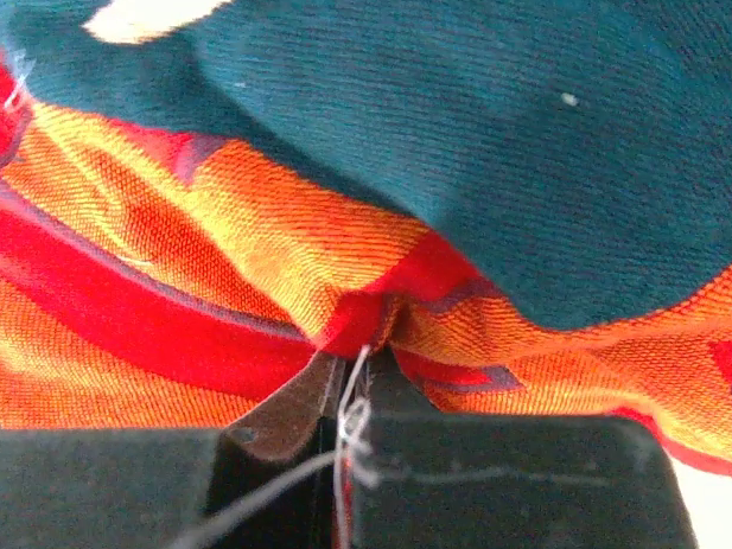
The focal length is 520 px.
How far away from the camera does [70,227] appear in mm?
142

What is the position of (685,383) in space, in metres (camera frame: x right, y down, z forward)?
(0.067, 0.023, 0.105)

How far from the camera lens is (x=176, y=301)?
143 mm

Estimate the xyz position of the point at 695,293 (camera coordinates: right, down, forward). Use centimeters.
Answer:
(6.1, 0.4, 9.3)

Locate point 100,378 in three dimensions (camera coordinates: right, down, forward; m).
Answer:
(-0.074, 0.029, 0.146)

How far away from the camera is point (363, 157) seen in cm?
10.2

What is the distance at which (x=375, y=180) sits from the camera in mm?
104

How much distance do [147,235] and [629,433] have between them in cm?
12.4

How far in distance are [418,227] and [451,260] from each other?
10 mm

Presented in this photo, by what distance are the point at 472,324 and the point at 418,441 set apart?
0.261ft

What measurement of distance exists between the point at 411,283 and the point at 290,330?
0.132 feet

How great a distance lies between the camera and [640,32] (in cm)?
8.6

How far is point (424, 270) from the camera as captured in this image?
0.110 m

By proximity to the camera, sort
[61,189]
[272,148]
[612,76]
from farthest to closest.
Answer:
1. [61,189]
2. [272,148]
3. [612,76]

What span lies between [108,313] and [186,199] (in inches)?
1.83

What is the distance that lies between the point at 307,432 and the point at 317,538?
14 millimetres

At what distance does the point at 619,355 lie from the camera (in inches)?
4.23

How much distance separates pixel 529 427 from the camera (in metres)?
0.034

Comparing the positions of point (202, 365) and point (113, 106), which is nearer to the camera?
point (113, 106)

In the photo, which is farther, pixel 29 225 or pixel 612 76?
pixel 29 225

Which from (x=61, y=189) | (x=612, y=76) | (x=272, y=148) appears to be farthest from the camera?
(x=61, y=189)

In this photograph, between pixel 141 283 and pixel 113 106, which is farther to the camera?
pixel 141 283

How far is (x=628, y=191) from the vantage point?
0.092 m
